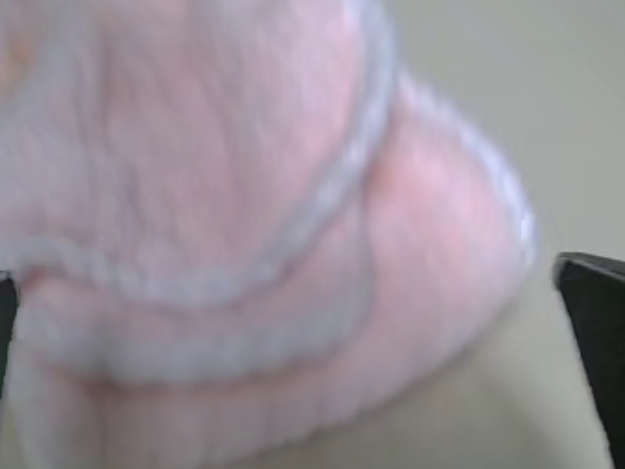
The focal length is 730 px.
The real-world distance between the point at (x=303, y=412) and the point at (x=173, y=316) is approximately 0.036 m.
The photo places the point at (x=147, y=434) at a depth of 0.149 m.
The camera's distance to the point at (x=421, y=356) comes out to 0.180 m.
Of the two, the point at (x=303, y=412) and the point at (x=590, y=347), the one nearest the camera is the point at (x=590, y=347).
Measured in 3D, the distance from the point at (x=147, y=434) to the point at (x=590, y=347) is 0.090 m.
